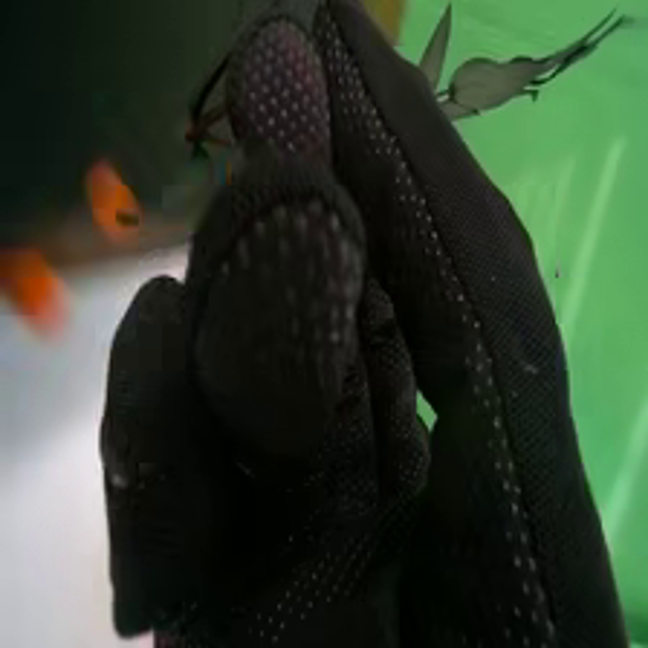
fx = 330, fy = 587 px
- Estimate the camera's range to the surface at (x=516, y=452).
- 5.6 cm.
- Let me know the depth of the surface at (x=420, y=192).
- 6.4 cm.
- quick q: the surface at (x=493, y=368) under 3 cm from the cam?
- No.
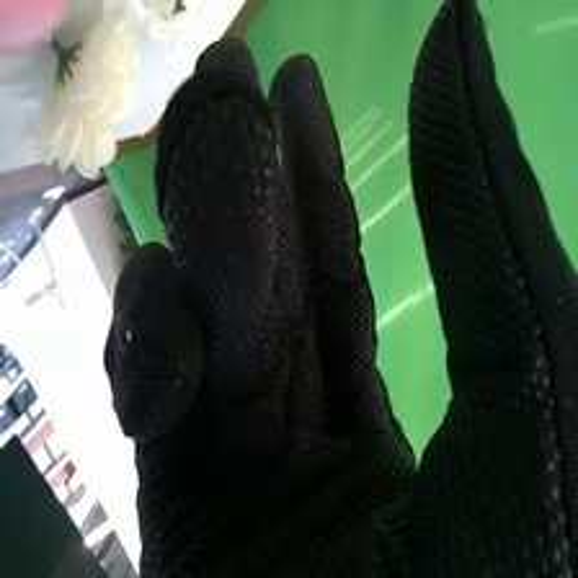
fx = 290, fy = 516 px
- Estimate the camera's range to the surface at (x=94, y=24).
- 16.7 cm.
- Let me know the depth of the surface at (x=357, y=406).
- 9.9 cm.
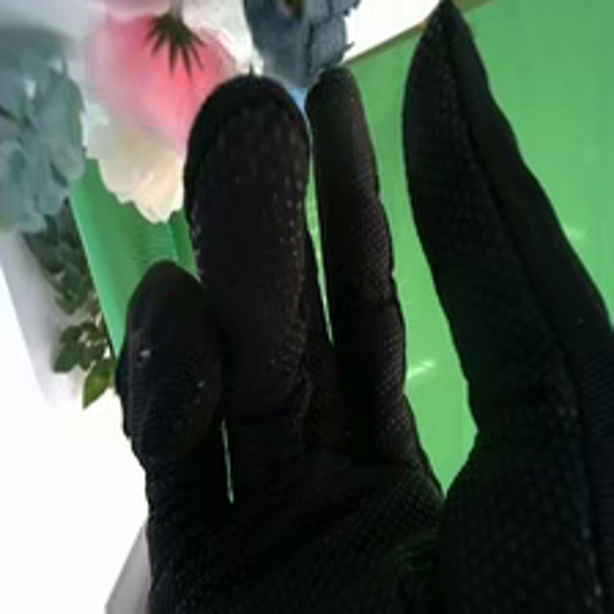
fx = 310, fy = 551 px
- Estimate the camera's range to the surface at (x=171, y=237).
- 90.3 cm.
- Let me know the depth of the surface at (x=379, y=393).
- 10.6 cm.
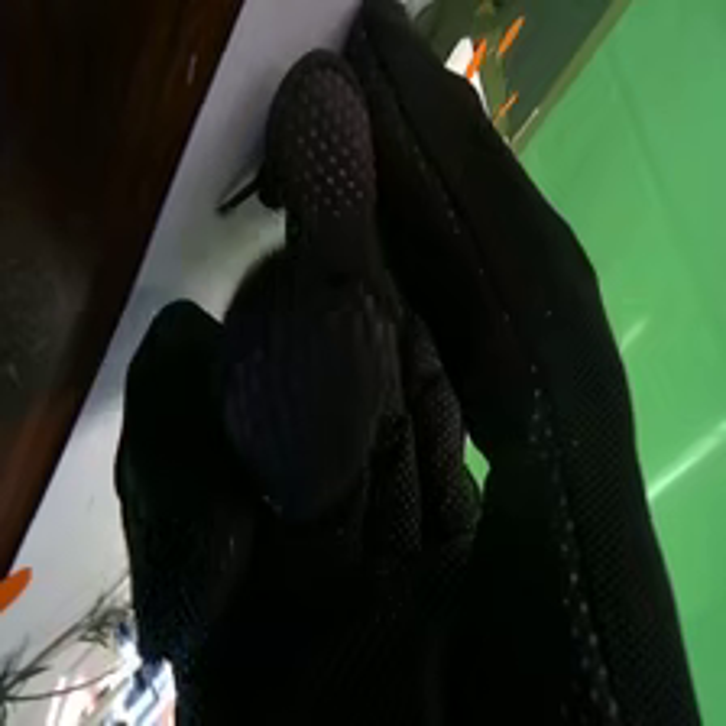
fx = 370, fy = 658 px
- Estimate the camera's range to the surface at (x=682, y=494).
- 53.4 cm.
